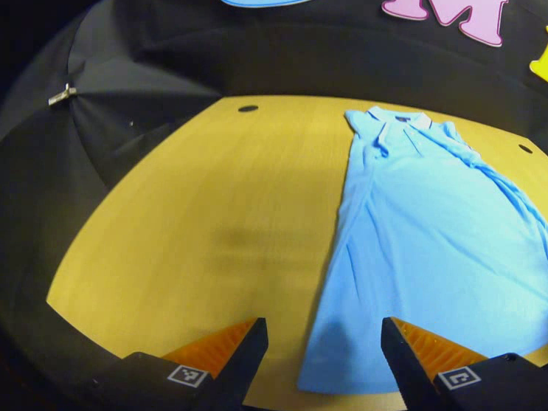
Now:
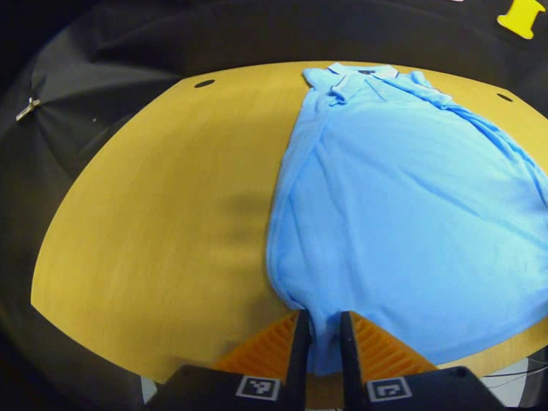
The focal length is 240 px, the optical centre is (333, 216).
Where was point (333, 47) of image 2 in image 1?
[372, 87]
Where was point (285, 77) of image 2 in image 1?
[328, 116]
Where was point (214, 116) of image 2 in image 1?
[264, 151]
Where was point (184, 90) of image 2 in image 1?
[227, 112]
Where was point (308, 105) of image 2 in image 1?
[356, 155]
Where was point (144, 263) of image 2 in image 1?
[204, 293]
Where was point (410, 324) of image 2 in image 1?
hidden
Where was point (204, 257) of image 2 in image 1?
[271, 295]
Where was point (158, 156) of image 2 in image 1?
[209, 184]
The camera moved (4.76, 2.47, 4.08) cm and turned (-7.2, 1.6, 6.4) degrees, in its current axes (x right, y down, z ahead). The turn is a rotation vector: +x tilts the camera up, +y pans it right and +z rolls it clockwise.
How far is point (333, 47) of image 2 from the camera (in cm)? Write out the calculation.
Match in image 1: (372, 87)
Lens distortion: too large to triangulate
Estimated depth ≈ 48.6 cm
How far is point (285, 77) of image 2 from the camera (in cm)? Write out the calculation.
Match in image 1: (328, 116)
Lens distortion: too large to triangulate
Estimated depth ≈ 43.3 cm
